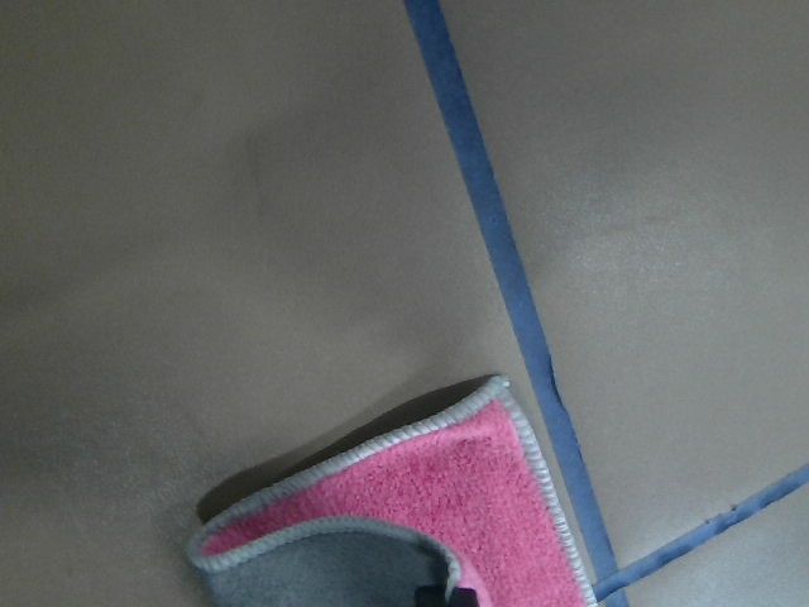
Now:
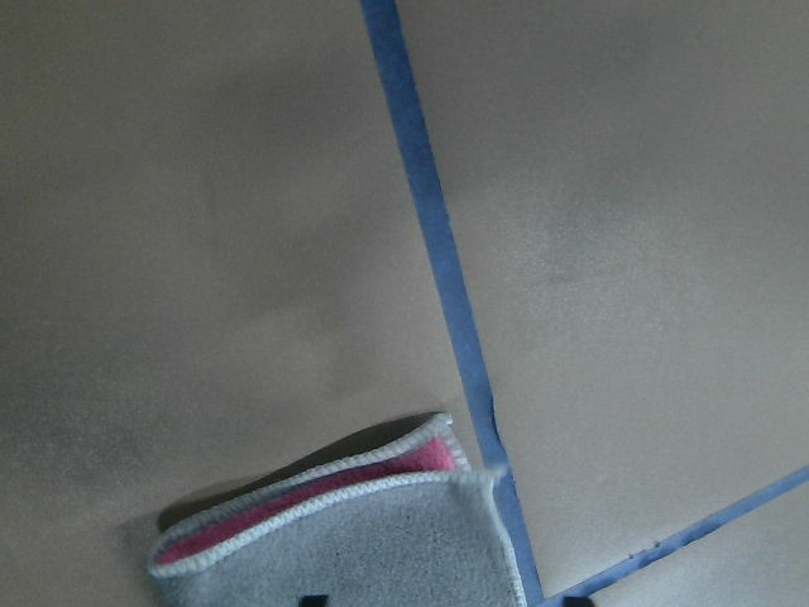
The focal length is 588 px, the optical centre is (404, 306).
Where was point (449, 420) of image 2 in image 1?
[506, 382]
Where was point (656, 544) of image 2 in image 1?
[733, 507]
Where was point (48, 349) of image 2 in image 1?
[106, 327]
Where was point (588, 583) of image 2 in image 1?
[663, 552]
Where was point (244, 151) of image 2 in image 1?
[284, 114]
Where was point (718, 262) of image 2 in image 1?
[777, 202]
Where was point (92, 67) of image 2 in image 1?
[132, 40]
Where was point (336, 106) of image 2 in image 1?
[372, 63]
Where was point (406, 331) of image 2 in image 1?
[457, 292]
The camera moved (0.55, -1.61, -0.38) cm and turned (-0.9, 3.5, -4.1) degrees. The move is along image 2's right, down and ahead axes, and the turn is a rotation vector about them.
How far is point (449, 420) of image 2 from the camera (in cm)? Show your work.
Match in image 1: (506, 382)
Lens distortion: small
Without the rotation = (506, 382) rotated by (0.9, -3.5, 4.1) degrees = (464, 378)
Disparity in y = 378 - 420 = -42 px
Pixels from centre = 378 - 306 = 72 px
Depth = (focal length · move down - pixels from centre · move ahead) / disparity = (588 · (-1.61) - 72 · (-0.38)) / (-42) = (-946.68 - (-27.36)) / (-42) = -919.32 / (-42) = 21.9 cm
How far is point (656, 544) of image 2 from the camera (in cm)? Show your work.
Match in image 1: (733, 507)
Lens distortion: small
Without the rotation = (733, 507) rotated by (0.9, -3.5, 4.1) degrees = (672, 512)
Disparity in y = 512 - 544 = -32 px
Pixels from centre = 512 - 306 = 206 px
Depth = (focal length · move down - pixels from centre · move ahead) / disparity = (588 · (-1.61) - 206 · (-0.38)) / (-32) = (-946.68 - (-78.28)) / (-32) = -868.4 / (-32) = 27.1 cm
